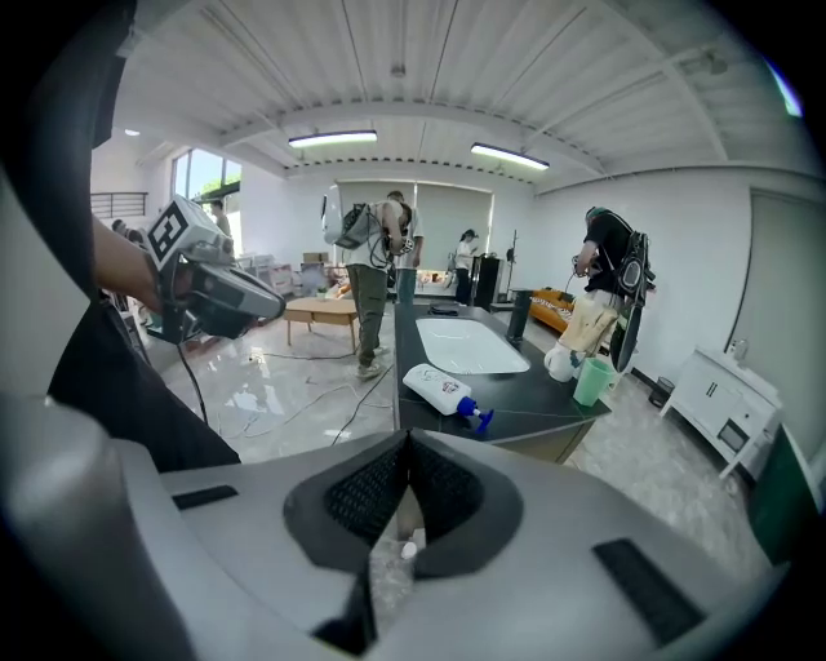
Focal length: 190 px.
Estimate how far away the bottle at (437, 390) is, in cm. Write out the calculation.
Real size ≈ 16.7 cm
Opposite edges: (407, 373), (490, 419)
Size in pixels = √((490 - 407)² + (419 - 373)²) = 95 px
Depth = focal length × real size / size in pixels = 190 × 16.7 / 95 = 33.4 cm
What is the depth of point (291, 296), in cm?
362.3
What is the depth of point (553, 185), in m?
2.90
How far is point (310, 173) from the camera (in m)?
3.10
